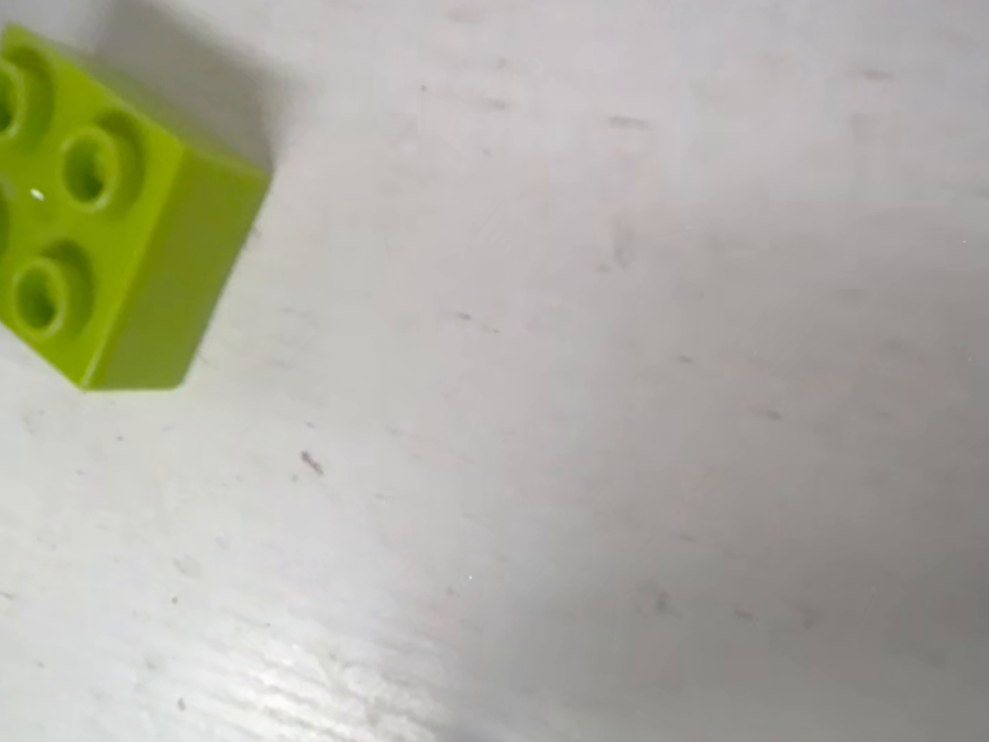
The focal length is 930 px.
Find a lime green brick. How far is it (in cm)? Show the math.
Location: (91, 219)
Opposite edges: (22, 338), (149, 95)
Size in pixels = √((149 - 22)² + (338 - 95)²) = 274 px
Physical size ≈ 3.1 cm
Depth = focal length × physical size / size in pixels = 930 × 3.1 / 274 = 10.5 cm
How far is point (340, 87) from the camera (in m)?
0.12
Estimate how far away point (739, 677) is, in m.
0.11
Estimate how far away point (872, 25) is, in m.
0.10
